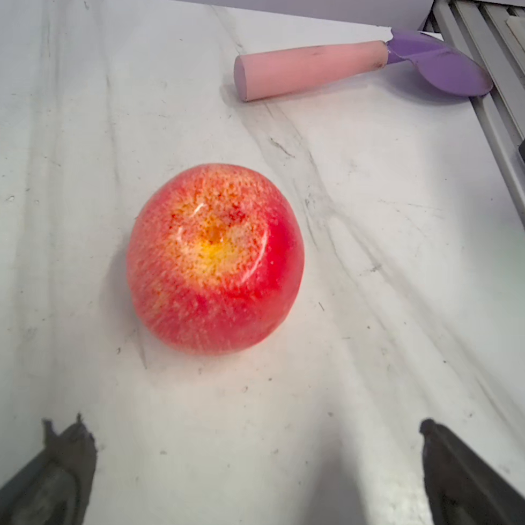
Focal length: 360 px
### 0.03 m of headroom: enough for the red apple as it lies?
nope

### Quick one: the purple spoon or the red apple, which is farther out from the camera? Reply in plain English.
Of the red apple and the purple spoon, the more remote from the camera is the purple spoon.

